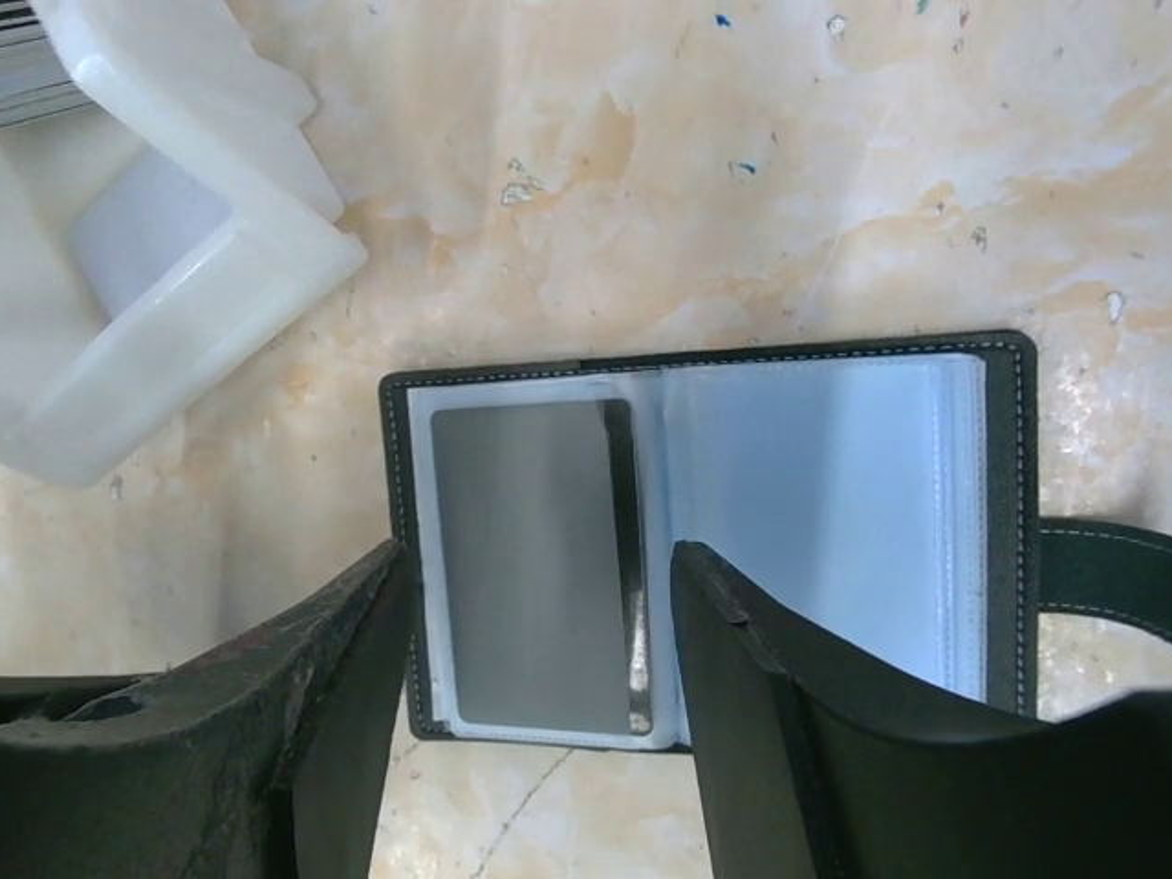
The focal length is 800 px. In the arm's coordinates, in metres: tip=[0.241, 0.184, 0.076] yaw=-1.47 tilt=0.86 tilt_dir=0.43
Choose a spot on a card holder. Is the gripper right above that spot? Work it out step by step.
Card holder: pixel (832, 458)
Going straight down, the gripper lands at: (621, 513)
Gap right in the picture ≈ 0.050 m
Gap up in the picture ≈ 0.015 m
Picture right, in the arm's axes = (cos(yaw), sin(yaw)) = (cos(-1.47), sin(-1.47)) = (0.101, -0.995)
Picture up, in the arm's axes = (-sin(yaw), cos(yaw)) = (0.995, 0.101)
Move = gap right × picture right + gap up × picture up = 0.050 × (0.101, -0.995) + 0.015 × (0.995, 0.101) = (0.020, -0.048) m
New position = tip + move = (0.241, 0.184) + (0.020, -0.048) = (0.261, 0.136) m
Distance to move = √(0.020² + (-0.048)²) = 0.052 m
Lined up (within 0.02 m)? 0.052 ≥ 0.02, so no
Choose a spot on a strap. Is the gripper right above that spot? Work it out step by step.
Strap: pixel (1123, 575)
Going straight down, the gripper lands at: (621, 513)
Gap right in the picture ≈ 0.110 m
Gap up in the picture ≈ -0.008 m
Picture right, in the arm's axes = (cos(yaw), sin(yaw)) = (cos(-1.47), sin(-1.47)) = (0.101, -0.995)
Picture up, in the arm's axes = (-sin(yaw), cos(yaw)) = (0.995, 0.101)
Move = gap right × picture right + gap up × picture up = 0.110 × (0.101, -0.995) + (-0.008) × (0.995, 0.101) = (0.003, -0.110) m
New position = tip + move = (0.241, 0.184) + (0.003, -0.110) = (0.244, 0.074) m
Distance to move = √(0.003² + (-0.110)²) = 0.110 m
Lined up (within 0.02 m)? 0.110 ≥ 0.02, so no
